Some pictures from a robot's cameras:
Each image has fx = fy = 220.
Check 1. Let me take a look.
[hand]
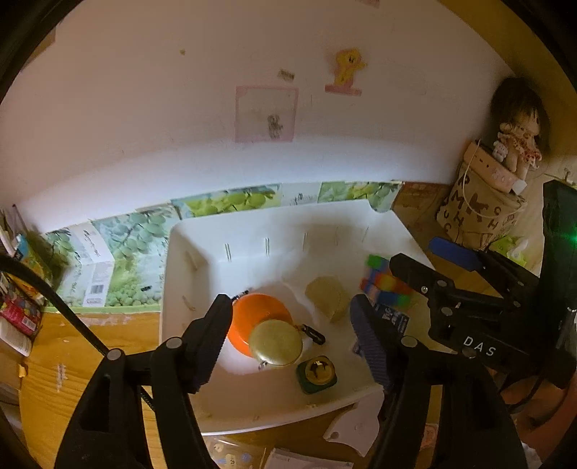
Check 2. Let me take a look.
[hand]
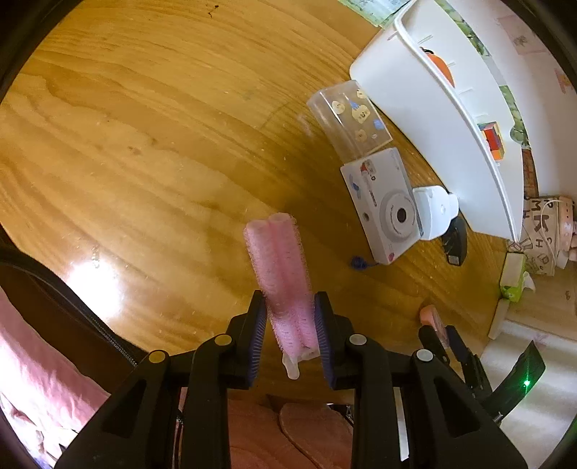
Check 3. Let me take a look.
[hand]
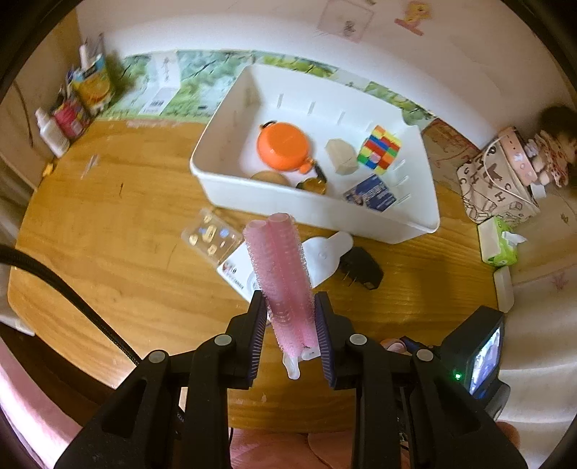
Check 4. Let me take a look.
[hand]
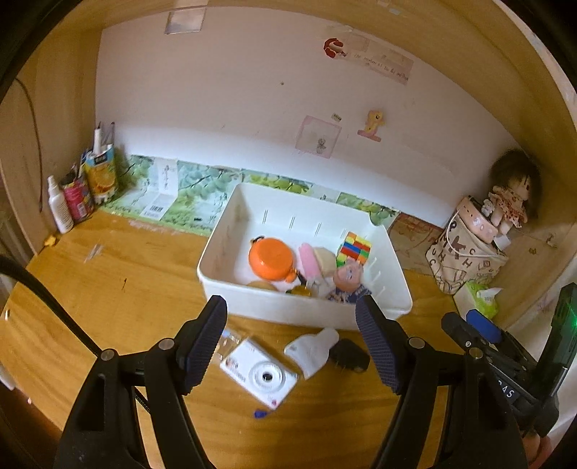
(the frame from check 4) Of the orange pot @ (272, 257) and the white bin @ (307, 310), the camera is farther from the orange pot.
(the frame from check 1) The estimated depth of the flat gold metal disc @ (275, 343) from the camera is 18.5 centimeters.
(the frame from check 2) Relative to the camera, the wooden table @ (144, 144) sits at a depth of 12.0 centimeters.
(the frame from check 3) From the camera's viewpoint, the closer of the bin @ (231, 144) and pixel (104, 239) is pixel (104, 239).
